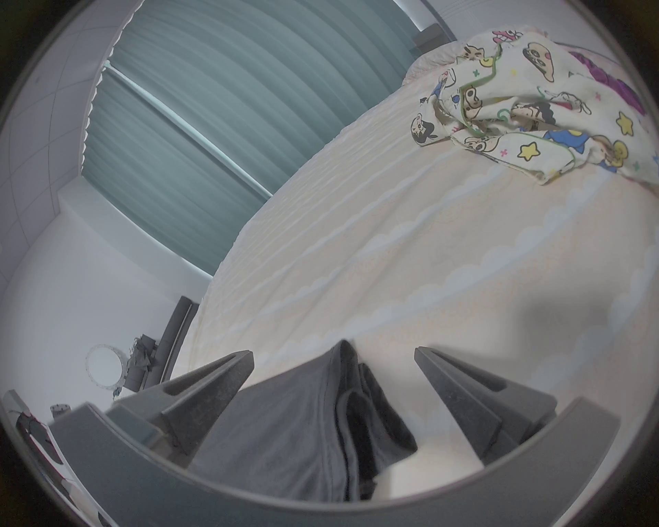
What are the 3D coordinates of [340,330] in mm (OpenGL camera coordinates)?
(10, -57, -149)

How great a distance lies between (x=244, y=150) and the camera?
118.9 centimetres

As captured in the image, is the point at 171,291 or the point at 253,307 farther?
the point at 171,291

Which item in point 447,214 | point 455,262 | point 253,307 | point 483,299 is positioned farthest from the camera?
point 253,307

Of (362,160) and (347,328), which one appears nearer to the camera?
(347,328)

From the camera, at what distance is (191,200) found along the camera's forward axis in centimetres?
143.7

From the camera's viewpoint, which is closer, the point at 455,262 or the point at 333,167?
the point at 455,262

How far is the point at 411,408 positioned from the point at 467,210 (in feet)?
0.49

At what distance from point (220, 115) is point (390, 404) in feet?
5.65

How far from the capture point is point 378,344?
0.12 metres

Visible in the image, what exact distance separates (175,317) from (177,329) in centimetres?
14.6

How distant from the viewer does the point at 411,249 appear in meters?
0.14

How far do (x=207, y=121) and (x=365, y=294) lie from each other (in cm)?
170.7

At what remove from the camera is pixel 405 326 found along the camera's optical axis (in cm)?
11.2

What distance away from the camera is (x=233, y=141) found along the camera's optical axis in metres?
1.13

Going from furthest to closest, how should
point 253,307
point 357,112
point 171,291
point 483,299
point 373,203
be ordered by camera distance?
point 171,291 > point 357,112 > point 253,307 > point 373,203 > point 483,299

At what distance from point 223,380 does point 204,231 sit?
7.095 feet

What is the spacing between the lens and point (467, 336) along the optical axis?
82 mm

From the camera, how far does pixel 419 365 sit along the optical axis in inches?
3.35

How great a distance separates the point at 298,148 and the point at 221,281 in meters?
1.12

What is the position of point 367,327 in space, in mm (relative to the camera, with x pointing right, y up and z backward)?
(30, -50, -132)

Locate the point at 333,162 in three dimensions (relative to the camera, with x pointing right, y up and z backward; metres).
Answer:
(0.014, 0.321, -0.516)

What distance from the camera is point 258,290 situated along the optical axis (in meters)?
0.33
